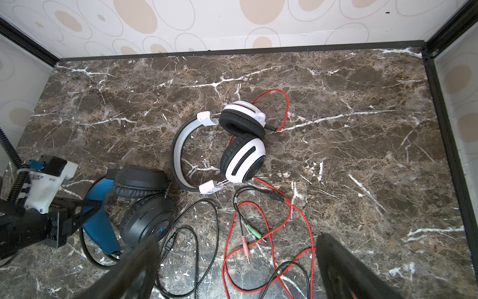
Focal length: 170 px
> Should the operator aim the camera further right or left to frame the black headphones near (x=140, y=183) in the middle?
left
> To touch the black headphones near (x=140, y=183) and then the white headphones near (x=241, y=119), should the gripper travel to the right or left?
right
